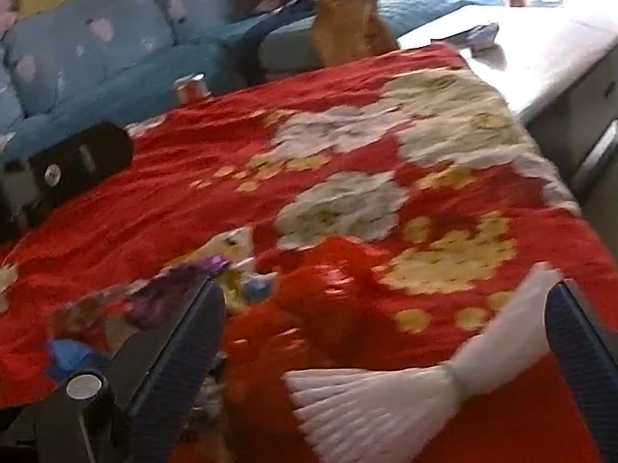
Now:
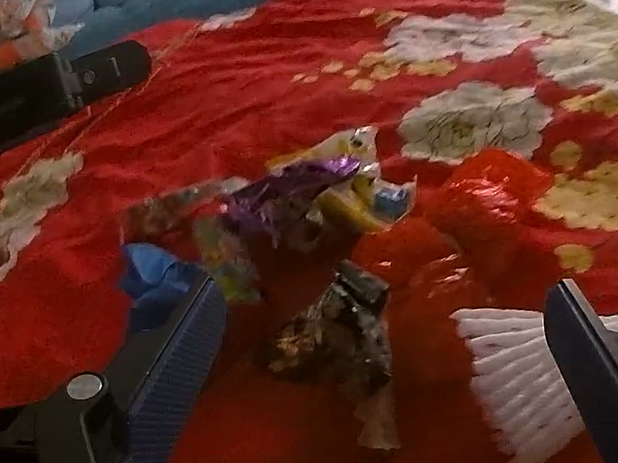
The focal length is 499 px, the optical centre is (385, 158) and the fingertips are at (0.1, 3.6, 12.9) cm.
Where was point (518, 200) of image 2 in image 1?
[354, 278]
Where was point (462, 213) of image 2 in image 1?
[300, 294]
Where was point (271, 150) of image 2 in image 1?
[170, 252]
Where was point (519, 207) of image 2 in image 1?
[354, 284]
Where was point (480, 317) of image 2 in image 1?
[305, 376]
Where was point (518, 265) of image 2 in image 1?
[360, 331]
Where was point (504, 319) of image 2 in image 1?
[328, 376]
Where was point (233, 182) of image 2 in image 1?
[137, 284]
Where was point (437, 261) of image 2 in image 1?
[278, 335]
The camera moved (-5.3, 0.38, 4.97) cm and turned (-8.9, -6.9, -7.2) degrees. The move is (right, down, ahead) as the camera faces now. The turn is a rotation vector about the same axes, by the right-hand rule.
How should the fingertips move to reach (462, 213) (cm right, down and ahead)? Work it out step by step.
Match in image 1: (300, 294)
Lens distortion: small
Corrected for the turn = (300, 294) rotated by (8.9, 6.9, 7.2) degrees = (351, 205)
Parallax in x = 351 - 462 = -111 px
Pixels from centre = 351 - 385 = -34 px
Depth = (focal length * move right - pixels from centre * move ahead) / parallax = (499 * (-5.3) - (-34) * 4.97) / (-111) = (-2644.7 - (-168.98)) / (-111) = -2475.72 / (-111) = 22.3 cm
Right of the camera = (x - centre x) * depth / focal length = (462 - 385) * 22.3 / 499 = 3.4 cm
Down from the camera = (y - centre y) * depth / focal length = (213 - 158) * 22.3 / 499 = 2.5 cm
Offset = (right, down, depth) - fingertips = (3.4, 2.5, 22.3) - (0.1, 3.6, 12.9) = (3.3, -1.1, 9.4) cm
Between the fingers? no
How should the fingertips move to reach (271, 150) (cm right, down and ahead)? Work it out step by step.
Match in image 1: (170, 252)
Lens distortion: too large to triangulate
Depth by eye ≈ 36.8 cm
Right of the camera = (x - centre x) * depth / focal length = (271 - 385) * 36.8 / 499 = -8.4 cm
Down from the camera = (y - centre y) * depth / focal length = (150 - 158) * 36.8 / 499 = -0.6 cm
Offset = (right, down, depth) - fingertips = (-8.4, -0.6, 36.8) - (0.1, 3.6, 12.9) = (-8.5, -4.2, 23.9) cm
Between the fingers? no
